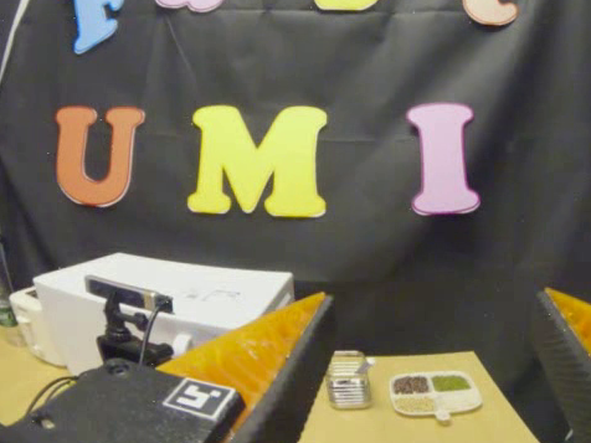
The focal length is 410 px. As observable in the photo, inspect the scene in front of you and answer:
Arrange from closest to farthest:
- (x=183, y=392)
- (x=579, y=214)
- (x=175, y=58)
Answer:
(x=183, y=392) → (x=579, y=214) → (x=175, y=58)

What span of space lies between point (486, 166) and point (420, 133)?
185 millimetres

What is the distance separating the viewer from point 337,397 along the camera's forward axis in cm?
67.1

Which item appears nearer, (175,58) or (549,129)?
(549,129)

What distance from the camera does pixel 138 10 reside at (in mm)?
1009

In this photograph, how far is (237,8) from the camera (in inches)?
37.69

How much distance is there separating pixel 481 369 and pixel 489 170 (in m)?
0.528

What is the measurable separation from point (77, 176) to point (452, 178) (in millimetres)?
1040

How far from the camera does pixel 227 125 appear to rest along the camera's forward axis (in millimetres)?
988

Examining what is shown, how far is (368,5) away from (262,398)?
106.2cm

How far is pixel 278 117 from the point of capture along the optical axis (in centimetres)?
96.2

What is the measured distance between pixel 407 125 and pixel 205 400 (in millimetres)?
914

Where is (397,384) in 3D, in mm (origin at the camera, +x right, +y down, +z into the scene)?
(168, 364, 702)

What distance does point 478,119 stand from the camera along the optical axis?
844 mm

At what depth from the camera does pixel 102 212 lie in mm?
1063

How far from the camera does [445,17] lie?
0.842m

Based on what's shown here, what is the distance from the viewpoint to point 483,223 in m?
0.888

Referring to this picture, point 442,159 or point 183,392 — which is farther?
point 442,159

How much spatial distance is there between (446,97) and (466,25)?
0.241 m

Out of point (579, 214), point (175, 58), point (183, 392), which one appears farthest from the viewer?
point (175, 58)

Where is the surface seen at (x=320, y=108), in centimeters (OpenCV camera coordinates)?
(5.6, -31.1, 94.4)

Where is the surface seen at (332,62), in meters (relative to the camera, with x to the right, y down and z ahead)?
(0.077, -0.446, 0.923)

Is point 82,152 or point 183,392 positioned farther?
point 82,152
